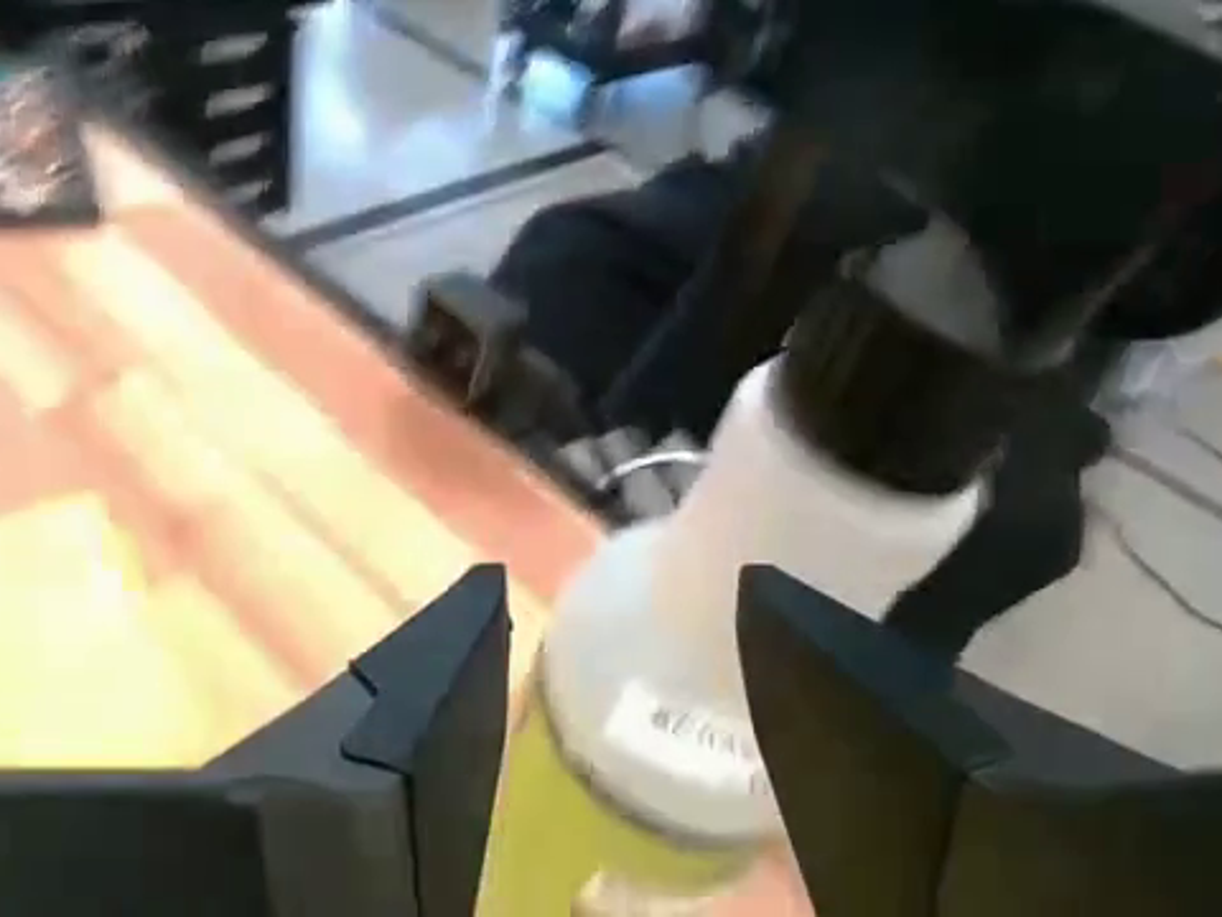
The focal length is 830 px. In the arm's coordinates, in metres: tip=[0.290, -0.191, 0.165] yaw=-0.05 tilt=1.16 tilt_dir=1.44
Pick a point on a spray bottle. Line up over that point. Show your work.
Spray bottle: at (663, 643)
Where the gripper would land: below the image
Offset right in the image ~ 0.013 m
Offset up in the image ~ 0.016 m
Image right, in the arm's axes = (cos(yaw), sin(yaw)) = (cos(-0.05), sin(-0.05)) = (0.999, -0.050)
Image up, in the arm's axes = (-sin(yaw), cos(yaw)) = (0.050, 0.999)
Move = offset right * image right + offset up * image up = 0.013 * (0.999, -0.050) + 0.016 * (0.050, 0.999) = (0.014, 0.015) m
Goal = tip + move = (0.290, -0.191) + (0.014, 0.015) = (0.304, -0.176) m
Length of the move = sqrt(0.014**2 + 0.015**2) = 0.021 m
Lined up already (within 0.02 m)? 0.021 >= 0.02, so no
